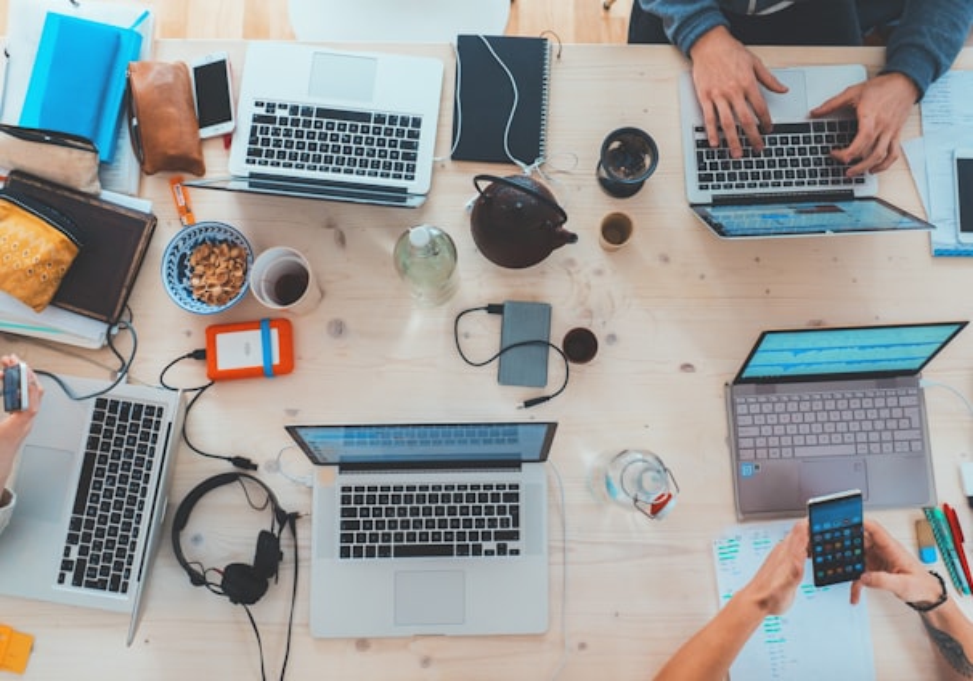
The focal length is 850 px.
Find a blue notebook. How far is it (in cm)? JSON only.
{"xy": [81, 79], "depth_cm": 131.2}
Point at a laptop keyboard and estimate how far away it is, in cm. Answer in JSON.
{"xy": [111, 495], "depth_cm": 122.8}
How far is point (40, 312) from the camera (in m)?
1.275
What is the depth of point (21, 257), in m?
1.222
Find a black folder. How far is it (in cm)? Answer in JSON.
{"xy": [98, 248], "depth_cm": 129.7}
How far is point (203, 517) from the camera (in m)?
1.265
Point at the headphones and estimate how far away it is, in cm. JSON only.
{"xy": [236, 572], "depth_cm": 119.6}
